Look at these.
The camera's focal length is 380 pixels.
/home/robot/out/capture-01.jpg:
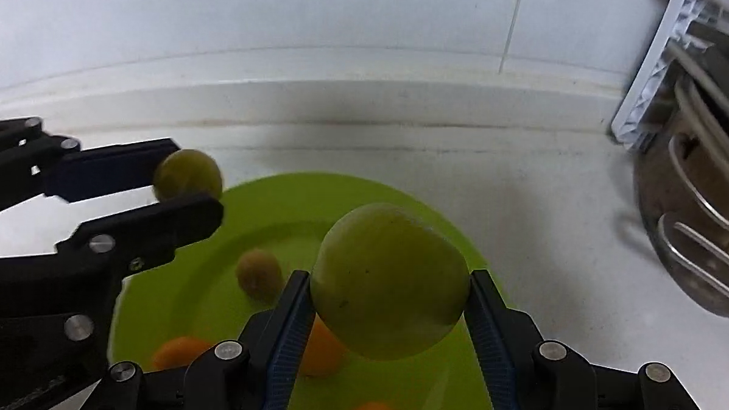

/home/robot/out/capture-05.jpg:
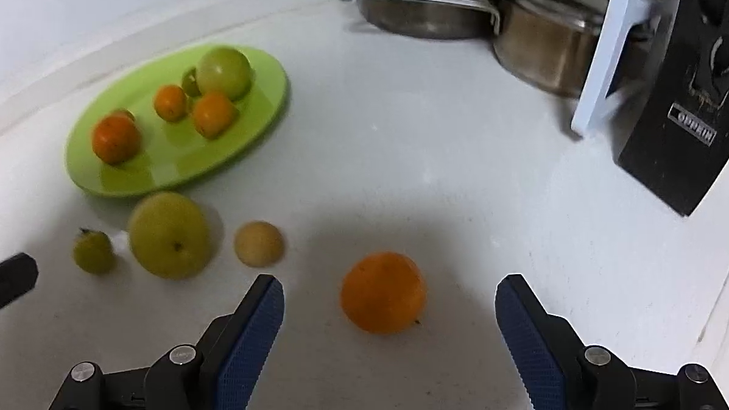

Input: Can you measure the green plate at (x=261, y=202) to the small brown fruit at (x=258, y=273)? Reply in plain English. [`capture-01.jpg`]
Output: approx 0.056m
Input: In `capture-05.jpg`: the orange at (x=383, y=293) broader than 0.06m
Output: Nope.
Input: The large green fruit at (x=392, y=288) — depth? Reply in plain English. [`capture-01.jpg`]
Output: 0.095m from the camera.
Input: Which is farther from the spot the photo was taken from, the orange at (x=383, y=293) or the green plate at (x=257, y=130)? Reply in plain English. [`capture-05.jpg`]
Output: The green plate is further.
